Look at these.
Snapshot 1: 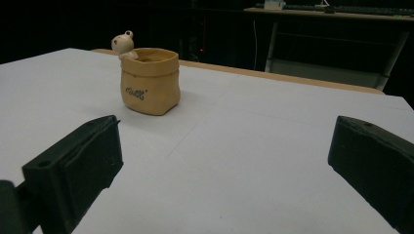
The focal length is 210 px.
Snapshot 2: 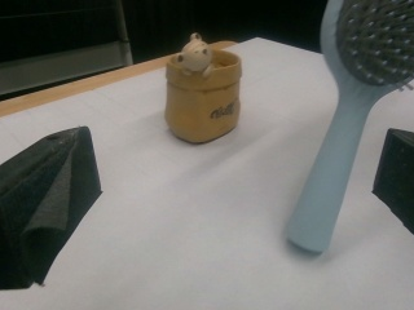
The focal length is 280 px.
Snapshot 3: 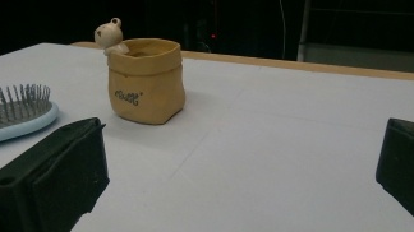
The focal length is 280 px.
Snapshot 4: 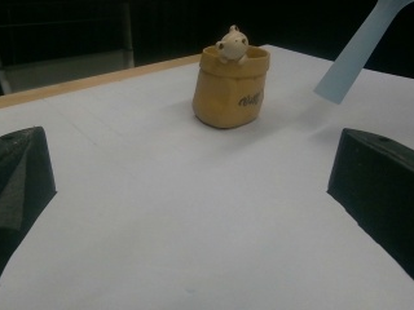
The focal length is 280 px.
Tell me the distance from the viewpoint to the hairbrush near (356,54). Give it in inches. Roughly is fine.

Roughly 11 in.

